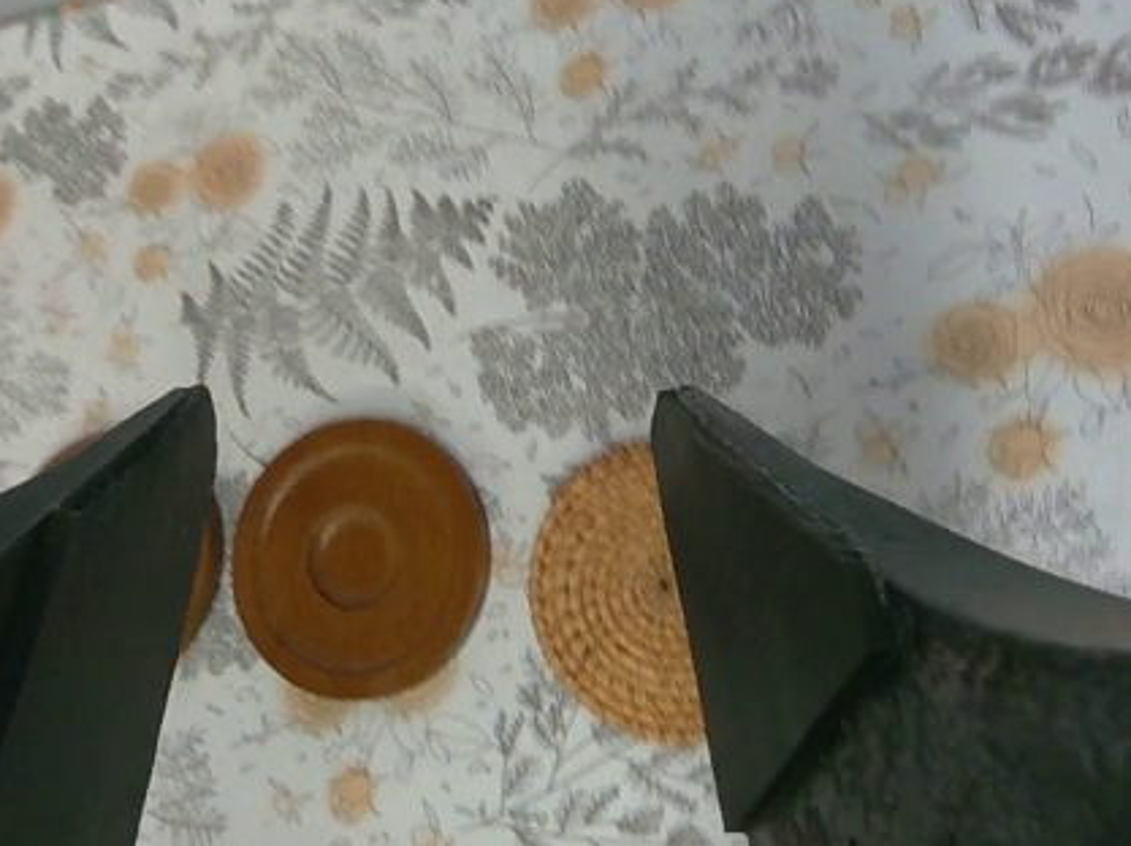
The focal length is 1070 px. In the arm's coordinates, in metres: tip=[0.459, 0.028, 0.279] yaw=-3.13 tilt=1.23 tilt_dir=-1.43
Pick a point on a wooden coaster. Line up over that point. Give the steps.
Wooden coaster: at (364, 527)
Spot straight below the gripper: (693, 557)
Gap right in the image ≈ -0.128 m
Gap up in the image ≈ 0.014 m
Image right, in the arm's axes = (cos(yaw), sin(yaw)) = (cos(-3.13), sin(-3.13)) = (-1.000, -0.012)
Image up, in the arm's axes = (-sin(yaw), cos(yaw)) = (0.012, -1.000)
Move = gap right × image right + gap up × image up = -0.128 × (-1.000, -0.012) + 0.014 × (0.012, -1.000) = (0.128, -0.012) m
Goal = tip + move = (0.459, 0.028) + (0.128, -0.012) = (0.587, 0.016) m
Length of the move = √(0.128² + (-0.012)²) = 0.129 m
Lined up to begin with (within 0.02 m)? 0.129 ≥ 0.02, so no
